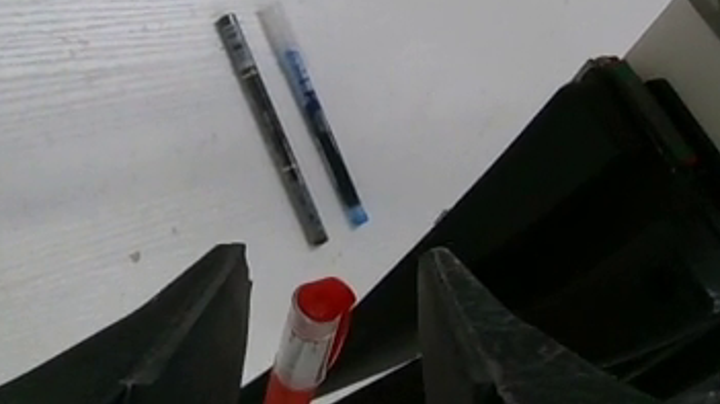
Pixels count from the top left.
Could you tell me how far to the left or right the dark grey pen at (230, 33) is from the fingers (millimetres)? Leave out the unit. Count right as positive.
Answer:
-68
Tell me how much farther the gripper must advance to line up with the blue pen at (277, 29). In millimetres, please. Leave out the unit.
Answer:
284
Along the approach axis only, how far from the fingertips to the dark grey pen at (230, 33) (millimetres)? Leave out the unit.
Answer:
266
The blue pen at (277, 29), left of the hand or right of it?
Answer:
left
